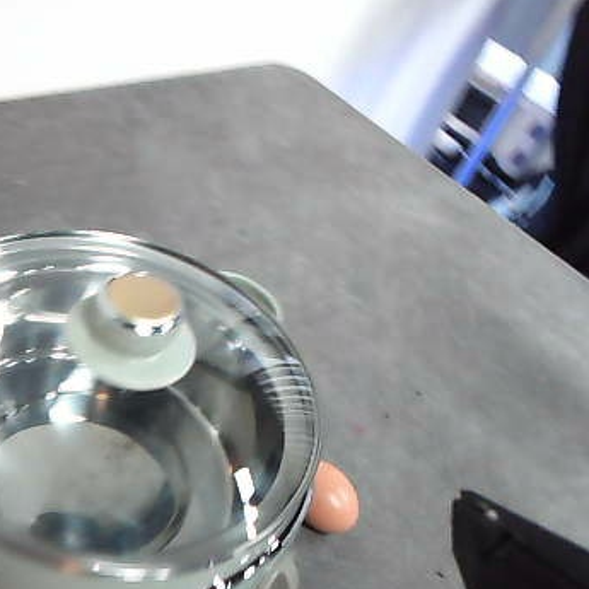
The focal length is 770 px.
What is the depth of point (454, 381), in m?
0.721
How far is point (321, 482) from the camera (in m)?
0.552
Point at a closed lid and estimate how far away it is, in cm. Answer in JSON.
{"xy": [96, 405], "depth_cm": 53.0}
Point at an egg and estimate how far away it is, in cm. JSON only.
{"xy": [330, 501], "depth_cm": 54.8}
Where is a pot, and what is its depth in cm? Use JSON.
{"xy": [82, 482], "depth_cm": 50.4}
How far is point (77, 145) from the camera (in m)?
0.817
